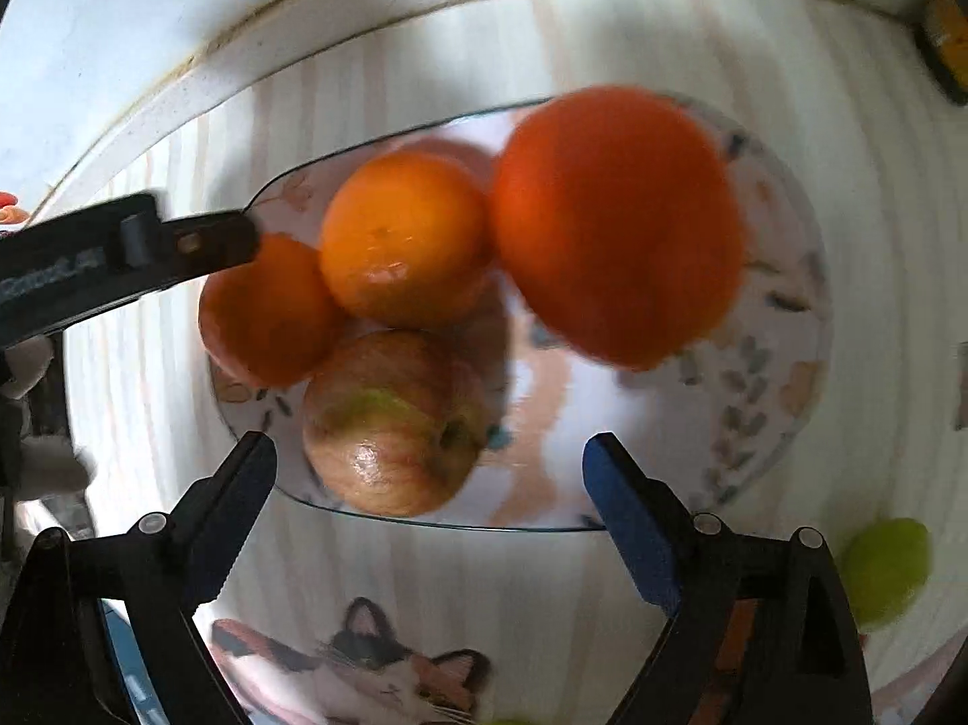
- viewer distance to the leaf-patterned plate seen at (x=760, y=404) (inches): 4.4
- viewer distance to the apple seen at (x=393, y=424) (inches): 4.5
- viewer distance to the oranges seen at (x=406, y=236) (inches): 4.9
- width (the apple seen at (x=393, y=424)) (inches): 2.4
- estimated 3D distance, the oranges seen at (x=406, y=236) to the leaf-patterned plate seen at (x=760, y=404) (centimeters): 13.9
